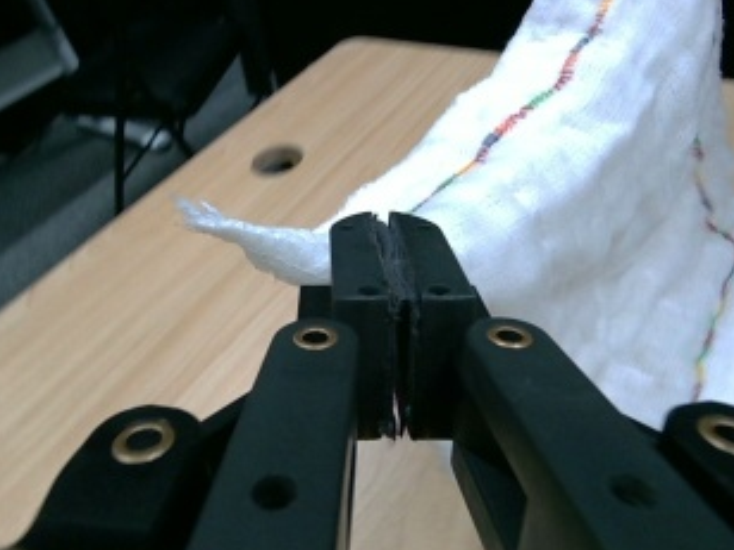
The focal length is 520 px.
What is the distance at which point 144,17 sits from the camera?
1.465 metres

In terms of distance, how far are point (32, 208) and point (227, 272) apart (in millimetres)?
1631

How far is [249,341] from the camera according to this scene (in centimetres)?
33.3

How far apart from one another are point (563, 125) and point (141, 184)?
1664mm

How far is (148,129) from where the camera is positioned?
175.1cm

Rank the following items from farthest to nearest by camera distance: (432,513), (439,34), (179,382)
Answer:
(439,34) → (179,382) → (432,513)

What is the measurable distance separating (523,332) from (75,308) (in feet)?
1.249

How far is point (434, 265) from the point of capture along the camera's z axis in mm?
95

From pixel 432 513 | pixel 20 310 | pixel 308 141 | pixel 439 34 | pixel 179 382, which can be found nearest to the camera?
pixel 432 513

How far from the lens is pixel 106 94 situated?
115.3 cm

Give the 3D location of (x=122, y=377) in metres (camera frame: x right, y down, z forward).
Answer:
(-0.157, 0.066, 0.326)

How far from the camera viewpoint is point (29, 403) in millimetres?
321

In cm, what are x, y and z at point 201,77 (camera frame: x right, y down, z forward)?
(-39.7, -47.3, 121.6)

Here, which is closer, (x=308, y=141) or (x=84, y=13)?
(x=308, y=141)

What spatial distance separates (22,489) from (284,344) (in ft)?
0.969

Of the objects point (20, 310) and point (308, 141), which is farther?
point (308, 141)

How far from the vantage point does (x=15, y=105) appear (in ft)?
6.139

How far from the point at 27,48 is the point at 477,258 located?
2.086m

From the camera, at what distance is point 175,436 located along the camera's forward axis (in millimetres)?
62

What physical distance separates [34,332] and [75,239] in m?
1.317

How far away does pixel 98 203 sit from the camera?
1.612 metres

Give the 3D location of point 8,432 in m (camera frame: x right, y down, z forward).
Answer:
(-0.221, 0.097, 0.308)

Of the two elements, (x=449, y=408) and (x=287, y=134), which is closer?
(x=449, y=408)
